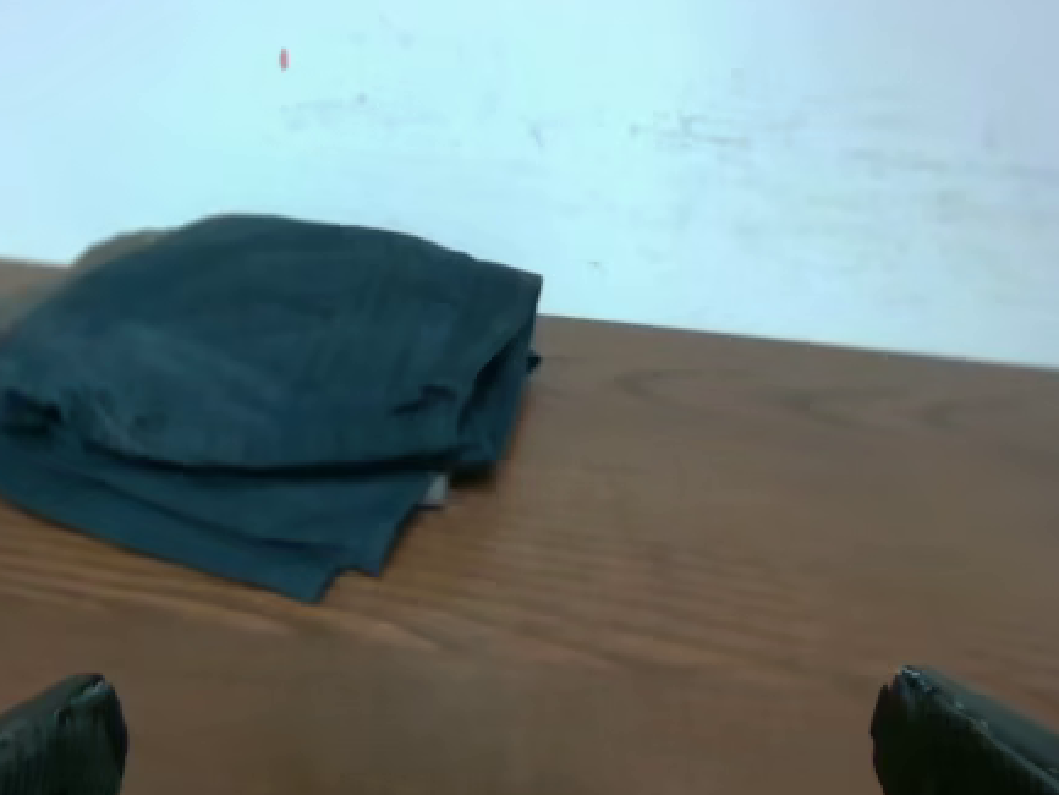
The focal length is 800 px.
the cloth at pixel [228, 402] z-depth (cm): 36.5
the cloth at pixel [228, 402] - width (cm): 24.1
